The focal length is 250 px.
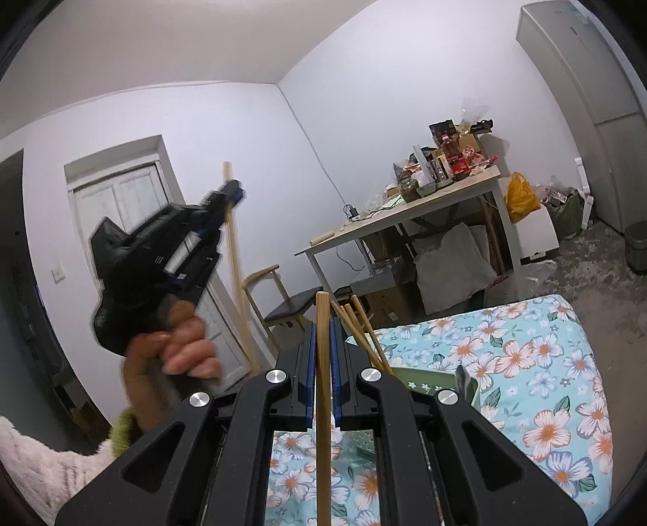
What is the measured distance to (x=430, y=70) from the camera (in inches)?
58.80

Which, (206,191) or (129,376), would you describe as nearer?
(129,376)

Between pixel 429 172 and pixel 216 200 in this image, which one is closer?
pixel 216 200

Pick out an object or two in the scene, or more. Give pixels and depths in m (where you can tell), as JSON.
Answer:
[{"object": "cluttered wooden table", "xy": [425, 202], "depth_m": 0.937}, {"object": "white door", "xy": [121, 211], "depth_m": 1.410}, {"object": "floral tablecloth", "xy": [525, 364]}, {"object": "chair", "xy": [282, 307]}, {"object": "green basket", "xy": [428, 382], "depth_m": 0.221}]

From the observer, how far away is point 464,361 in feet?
1.128

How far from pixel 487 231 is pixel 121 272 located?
174.5 cm

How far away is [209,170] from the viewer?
1.744 metres

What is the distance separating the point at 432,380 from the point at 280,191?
217.5 cm

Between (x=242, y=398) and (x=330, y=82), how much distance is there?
289.4cm

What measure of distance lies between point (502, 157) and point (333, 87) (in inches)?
70.89

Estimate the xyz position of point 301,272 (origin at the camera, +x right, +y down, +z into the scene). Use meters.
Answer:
(-0.165, 0.044, 2.115)

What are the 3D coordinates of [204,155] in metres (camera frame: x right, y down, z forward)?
(-0.949, -0.913, 1.734)

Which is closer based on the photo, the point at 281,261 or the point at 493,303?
the point at 493,303

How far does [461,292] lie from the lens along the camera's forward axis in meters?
1.360

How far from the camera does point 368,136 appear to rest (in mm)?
2174

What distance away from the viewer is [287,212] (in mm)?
2180

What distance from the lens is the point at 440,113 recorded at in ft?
5.406

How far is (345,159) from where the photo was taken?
8.046 feet
